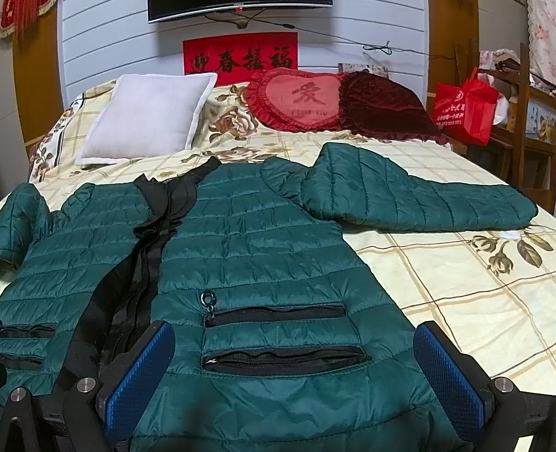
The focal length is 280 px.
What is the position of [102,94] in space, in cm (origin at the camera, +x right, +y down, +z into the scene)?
(-70.1, -53.2, 88.6)

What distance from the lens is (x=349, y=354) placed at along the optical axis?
0.571 feet

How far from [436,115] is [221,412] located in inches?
56.76

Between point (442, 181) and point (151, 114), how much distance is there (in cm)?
82.8

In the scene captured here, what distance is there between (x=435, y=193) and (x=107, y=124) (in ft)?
3.036

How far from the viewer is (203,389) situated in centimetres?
15.4

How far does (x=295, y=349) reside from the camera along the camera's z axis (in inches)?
7.15

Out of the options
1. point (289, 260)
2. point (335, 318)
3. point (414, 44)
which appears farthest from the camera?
point (414, 44)

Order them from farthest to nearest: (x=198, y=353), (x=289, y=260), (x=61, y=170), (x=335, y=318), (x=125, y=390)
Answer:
1. (x=61, y=170)
2. (x=289, y=260)
3. (x=335, y=318)
4. (x=198, y=353)
5. (x=125, y=390)

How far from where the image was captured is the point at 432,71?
1081 millimetres

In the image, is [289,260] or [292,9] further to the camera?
[292,9]

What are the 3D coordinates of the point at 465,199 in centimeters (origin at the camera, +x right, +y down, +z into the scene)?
(29.3, -4.6, 37.5)

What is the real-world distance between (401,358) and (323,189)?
245 millimetres

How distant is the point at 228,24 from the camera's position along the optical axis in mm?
960

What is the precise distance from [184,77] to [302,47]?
52.5cm

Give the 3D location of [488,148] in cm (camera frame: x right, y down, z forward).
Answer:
(90.3, -35.3, 95.1)

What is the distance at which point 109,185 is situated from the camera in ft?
1.525

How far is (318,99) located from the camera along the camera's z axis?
104.5 centimetres

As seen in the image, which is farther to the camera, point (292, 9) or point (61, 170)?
point (292, 9)

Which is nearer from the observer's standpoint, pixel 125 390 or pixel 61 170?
pixel 125 390

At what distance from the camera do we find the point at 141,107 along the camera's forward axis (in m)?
0.786

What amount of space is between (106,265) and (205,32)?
1108 mm

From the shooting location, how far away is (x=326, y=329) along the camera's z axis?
0.644 feet
